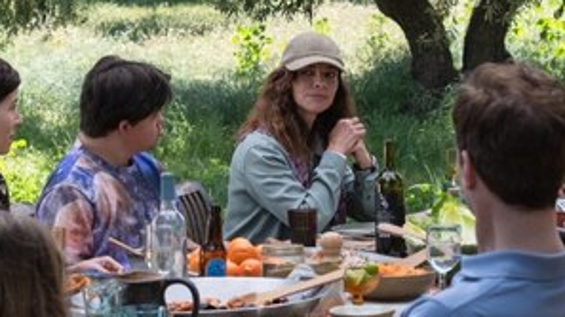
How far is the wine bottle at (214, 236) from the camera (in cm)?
537.7
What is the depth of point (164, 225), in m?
4.88
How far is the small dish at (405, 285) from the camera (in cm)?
475.8
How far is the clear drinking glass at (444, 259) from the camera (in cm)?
490.6
